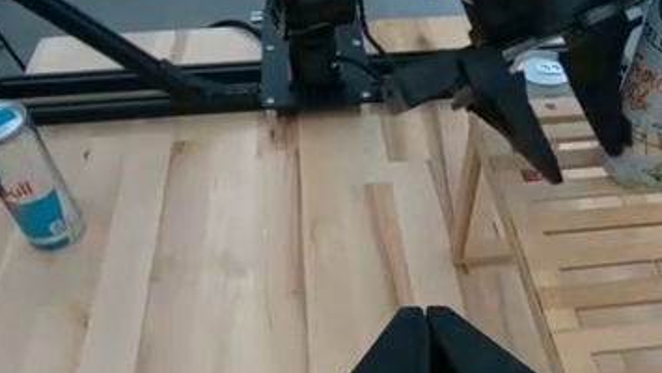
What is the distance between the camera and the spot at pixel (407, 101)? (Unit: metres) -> approx. 0.327 m
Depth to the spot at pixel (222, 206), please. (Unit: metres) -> approx. 0.610 m
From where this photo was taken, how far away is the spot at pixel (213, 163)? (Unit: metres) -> approx. 0.656 m
